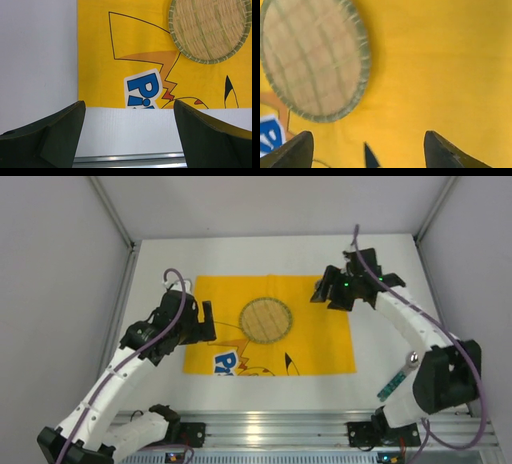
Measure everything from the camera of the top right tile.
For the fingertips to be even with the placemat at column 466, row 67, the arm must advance 10.5 centimetres.
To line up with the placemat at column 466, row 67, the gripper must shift right.
